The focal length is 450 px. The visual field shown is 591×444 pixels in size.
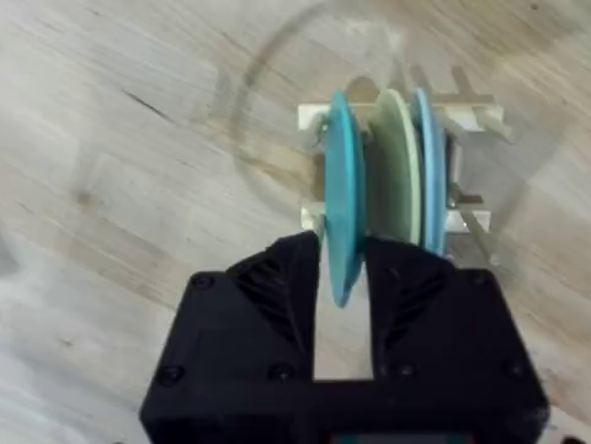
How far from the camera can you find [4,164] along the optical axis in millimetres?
330

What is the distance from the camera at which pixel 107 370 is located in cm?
39.0

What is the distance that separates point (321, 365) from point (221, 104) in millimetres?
216

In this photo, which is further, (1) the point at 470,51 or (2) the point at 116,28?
(2) the point at 116,28

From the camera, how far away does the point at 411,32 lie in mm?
266

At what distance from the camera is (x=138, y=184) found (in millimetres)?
325

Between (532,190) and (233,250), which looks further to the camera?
(233,250)

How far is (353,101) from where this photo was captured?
28.6 cm

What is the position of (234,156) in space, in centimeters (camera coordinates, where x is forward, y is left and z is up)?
(30.9, 4.0, 4.5)

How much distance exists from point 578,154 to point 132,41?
0.969ft

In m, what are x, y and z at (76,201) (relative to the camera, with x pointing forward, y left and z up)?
(0.335, 0.154, 0.015)

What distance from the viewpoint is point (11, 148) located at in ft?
1.066

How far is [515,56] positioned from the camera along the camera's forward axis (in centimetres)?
26.4

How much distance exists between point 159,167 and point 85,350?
17.5 centimetres

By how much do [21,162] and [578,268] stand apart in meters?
0.400

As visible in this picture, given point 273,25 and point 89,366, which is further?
point 89,366

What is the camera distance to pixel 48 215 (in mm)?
341

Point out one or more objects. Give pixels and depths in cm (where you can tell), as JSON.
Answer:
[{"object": "dish rack", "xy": [472, 119], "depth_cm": 27.1}, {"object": "paler blue plate", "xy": [430, 154]}, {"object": "cream-yellow plate", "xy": [392, 173]}, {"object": "turquoise plate", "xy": [342, 210]}]
